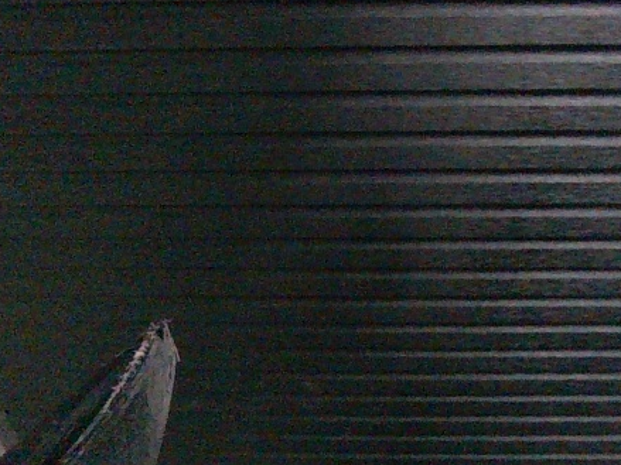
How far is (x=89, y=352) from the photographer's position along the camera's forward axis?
1.346 ft

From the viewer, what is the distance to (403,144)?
30.2 centimetres

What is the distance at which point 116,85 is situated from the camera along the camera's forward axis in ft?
0.976

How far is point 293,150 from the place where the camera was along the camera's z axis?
309 millimetres

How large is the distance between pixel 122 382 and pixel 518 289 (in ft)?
1.005

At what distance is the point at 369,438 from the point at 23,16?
1.139 ft

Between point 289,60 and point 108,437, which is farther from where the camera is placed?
point 289,60

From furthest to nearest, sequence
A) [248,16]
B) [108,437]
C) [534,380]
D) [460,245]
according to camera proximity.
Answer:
[534,380] > [460,245] > [248,16] > [108,437]

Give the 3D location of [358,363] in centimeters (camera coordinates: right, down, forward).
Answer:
(3.3, 8.9, 38.7)

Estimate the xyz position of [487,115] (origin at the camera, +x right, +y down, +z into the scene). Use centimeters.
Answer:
(9.3, -6.2, 29.1)

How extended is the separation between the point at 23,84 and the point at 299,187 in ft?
0.503

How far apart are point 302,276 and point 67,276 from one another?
146 millimetres

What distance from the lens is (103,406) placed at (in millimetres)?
80

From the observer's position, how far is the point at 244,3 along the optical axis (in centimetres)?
27.0

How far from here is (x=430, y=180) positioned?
1.032 ft

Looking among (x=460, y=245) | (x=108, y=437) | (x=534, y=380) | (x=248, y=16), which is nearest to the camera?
(x=108, y=437)

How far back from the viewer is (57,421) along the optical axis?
0.078 metres

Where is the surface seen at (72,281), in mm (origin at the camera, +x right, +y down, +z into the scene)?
(-148, 30, 366)

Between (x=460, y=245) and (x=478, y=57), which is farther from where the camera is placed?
(x=460, y=245)

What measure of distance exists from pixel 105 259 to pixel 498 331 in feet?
0.829

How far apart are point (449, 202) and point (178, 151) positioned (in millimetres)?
154

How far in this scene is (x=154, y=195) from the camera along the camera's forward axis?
0.332 metres

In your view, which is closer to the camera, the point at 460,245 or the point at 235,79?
the point at 235,79
